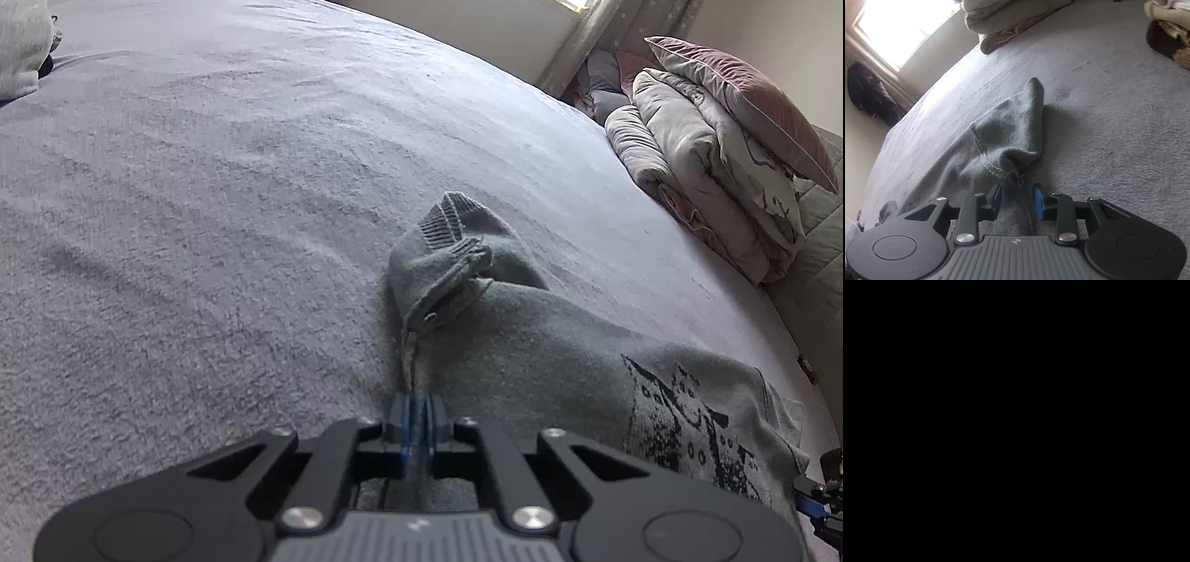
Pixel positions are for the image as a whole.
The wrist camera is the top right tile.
- Is the sweater at (x=1009, y=131) at a shallower depth than point (x=904, y=176)? Reply YES or NO.
= YES.
- Do you think point (x=940, y=274) or point (x=994, y=175) is closer to the camera?
= point (x=940, y=274)
- Please compute the straight-line distance between the sweater at (x=1009, y=131) and point (x=994, y=175). Use centimeters.
= 5
- In this photo, does point (x=1080, y=192) lie less than 32 cm from the point the shot was taken from? Reply YES or NO.
= YES.
- How far is point (x=1080, y=192) to point (x=919, y=61) in centimeters?
= 264
- Need depth of point (x=1106, y=165) from the camera. Use centimeters.
= 13
- Check if point (x=919, y=61) is closer to camera than point (x=1162, y=119). Reply YES or NO.
= NO.
